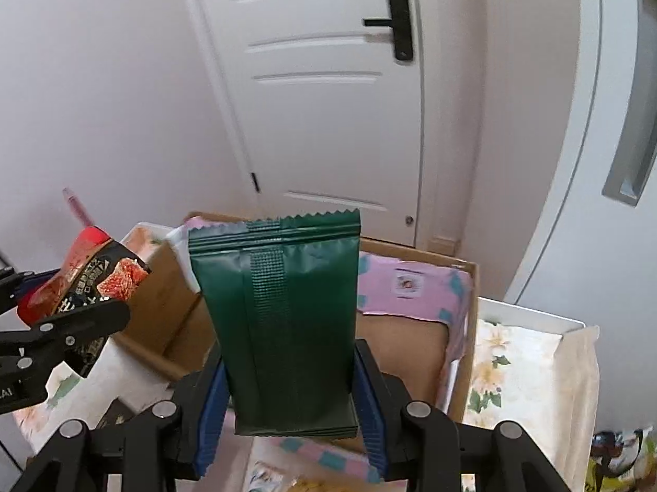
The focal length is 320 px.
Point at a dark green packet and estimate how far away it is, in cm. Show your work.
Location: (277, 281)
Opposite edges: (213, 324), (354, 324)
Size in the image = 354 - 213 = 141 px
Physical size ~ 4.4 cm
Distance = focal length * physical size / size in the image = 320 * 4.4 / 141 = 10.0 cm
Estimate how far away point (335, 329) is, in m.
0.098
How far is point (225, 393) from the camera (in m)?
0.099
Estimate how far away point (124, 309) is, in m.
0.153
